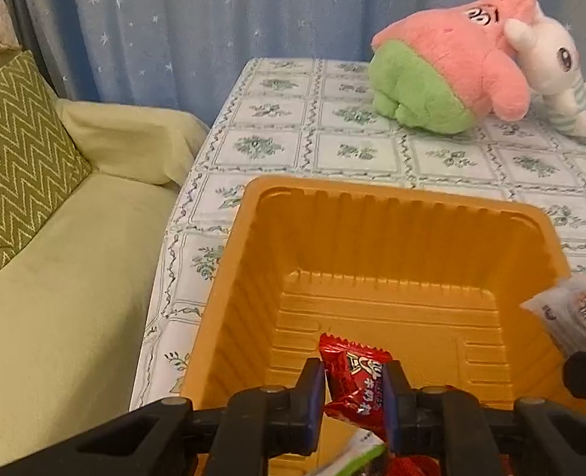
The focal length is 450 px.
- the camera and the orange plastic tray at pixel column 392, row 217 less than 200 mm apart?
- no
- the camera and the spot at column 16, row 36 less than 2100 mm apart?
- yes
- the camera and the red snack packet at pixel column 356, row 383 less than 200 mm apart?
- yes
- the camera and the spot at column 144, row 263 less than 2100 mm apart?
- yes
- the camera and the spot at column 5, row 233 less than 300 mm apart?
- no
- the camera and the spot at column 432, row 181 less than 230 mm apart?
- no
